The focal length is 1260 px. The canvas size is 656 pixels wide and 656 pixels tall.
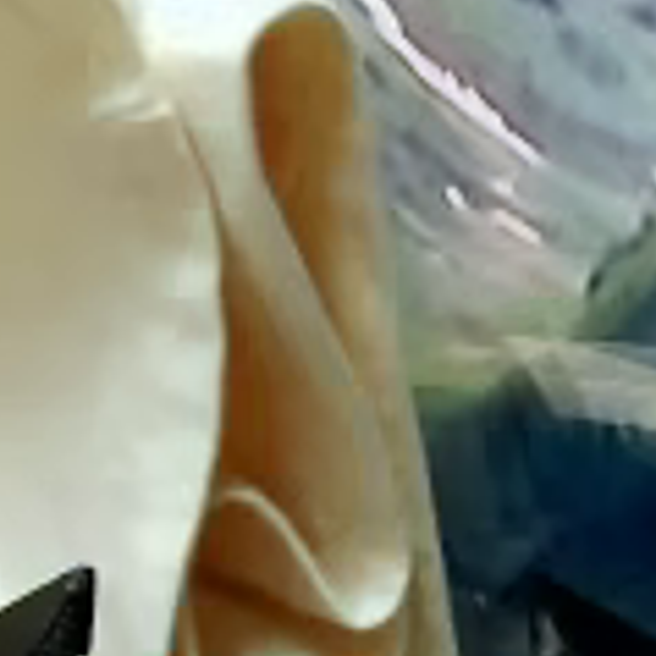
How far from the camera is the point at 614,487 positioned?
0.204 meters

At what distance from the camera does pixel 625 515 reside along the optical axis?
203 millimetres

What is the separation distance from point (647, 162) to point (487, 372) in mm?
45

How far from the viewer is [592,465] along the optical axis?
0.672 ft

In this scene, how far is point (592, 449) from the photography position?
20.4cm

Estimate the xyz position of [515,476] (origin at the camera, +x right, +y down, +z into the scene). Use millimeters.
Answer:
(32, 25, 215)

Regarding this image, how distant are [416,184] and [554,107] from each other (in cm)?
2.8

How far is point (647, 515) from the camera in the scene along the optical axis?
0.660ft

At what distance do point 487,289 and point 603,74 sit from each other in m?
0.040

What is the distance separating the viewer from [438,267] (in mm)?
212

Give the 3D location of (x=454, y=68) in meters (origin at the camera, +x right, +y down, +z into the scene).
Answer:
(0.019, -0.039, 0.198)

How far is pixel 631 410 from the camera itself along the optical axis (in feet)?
0.649

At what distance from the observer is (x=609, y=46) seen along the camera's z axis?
0.596 feet

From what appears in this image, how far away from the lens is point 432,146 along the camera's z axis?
0.671 feet

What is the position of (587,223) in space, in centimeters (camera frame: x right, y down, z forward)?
(3.8, -1.5, 19.3)

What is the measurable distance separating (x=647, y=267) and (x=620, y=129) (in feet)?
0.067
